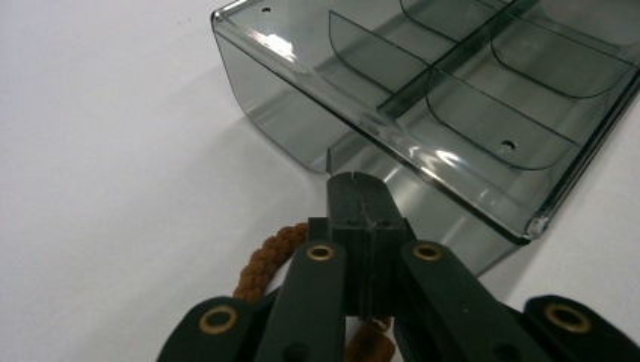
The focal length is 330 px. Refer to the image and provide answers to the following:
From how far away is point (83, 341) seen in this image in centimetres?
10.3

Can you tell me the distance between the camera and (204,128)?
0.500 feet

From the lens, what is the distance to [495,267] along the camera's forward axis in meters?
0.115

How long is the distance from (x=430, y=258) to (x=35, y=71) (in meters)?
0.223

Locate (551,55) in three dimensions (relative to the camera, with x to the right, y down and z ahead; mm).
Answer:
(128, -69, 178)

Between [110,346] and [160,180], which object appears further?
[160,180]

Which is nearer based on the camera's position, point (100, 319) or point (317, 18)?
point (100, 319)

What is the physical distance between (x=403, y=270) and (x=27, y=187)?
15.6 cm

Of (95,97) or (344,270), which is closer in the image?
(344,270)

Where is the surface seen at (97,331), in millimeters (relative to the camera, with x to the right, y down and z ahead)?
(-72, 49, 105)

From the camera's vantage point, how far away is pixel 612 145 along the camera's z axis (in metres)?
0.144

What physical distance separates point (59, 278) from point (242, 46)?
104 mm

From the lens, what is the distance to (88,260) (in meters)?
0.118

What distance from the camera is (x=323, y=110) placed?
0.322 feet

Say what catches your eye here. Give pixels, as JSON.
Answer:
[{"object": "brown braided cord", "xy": [264, 257]}, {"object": "dividers", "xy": [485, 113]}]

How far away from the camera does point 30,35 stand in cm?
19.6

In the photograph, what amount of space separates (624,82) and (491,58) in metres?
0.064

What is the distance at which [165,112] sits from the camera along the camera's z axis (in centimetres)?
15.9
